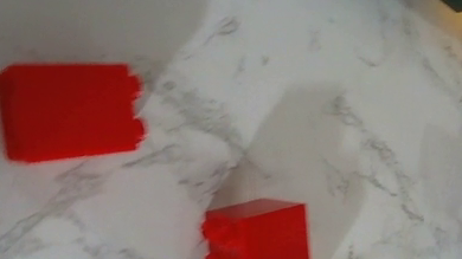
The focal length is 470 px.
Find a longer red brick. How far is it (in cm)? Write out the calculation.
Position in the image: (69, 111)
Edge pixels: (66, 63), (74, 159)
Apparent span = √((74 - 66)² + (159 - 63)²) = 96 px
True span ≈ 3.1 cm
Distance = focal length × true span / apparent span = 470 × 3.1 / 96 = 15.2 cm
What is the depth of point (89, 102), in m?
0.156
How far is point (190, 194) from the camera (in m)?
0.218
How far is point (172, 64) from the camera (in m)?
0.208
